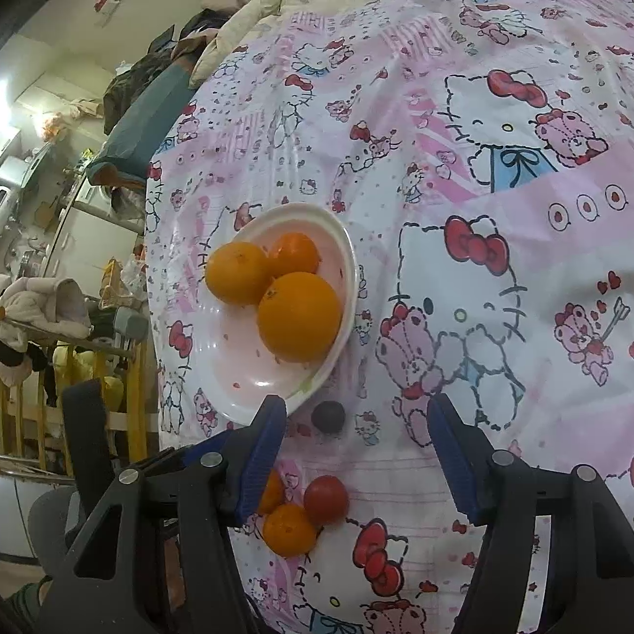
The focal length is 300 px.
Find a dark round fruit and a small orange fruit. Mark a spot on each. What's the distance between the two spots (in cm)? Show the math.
Dark round fruit: pixel (327, 417), depth: about 20.8 cm
Small orange fruit: pixel (298, 315), depth: about 18.7 cm
Difference in the image plane: about 7.3 cm
Depth difference = 20.8 - 18.7 = 2.1 cm
Straight-line distance = sqrt(difference in the image plane^2 + depth difference^2) = sqrt(7.3^2 + 2.1^2) = 7.6 cm
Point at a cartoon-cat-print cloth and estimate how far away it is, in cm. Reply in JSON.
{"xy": [539, 179], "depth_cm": 15.4}
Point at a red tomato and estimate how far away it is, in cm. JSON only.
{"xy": [325, 500], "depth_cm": 17.6}
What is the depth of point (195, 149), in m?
0.394
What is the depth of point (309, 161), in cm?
26.8
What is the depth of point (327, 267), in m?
0.240
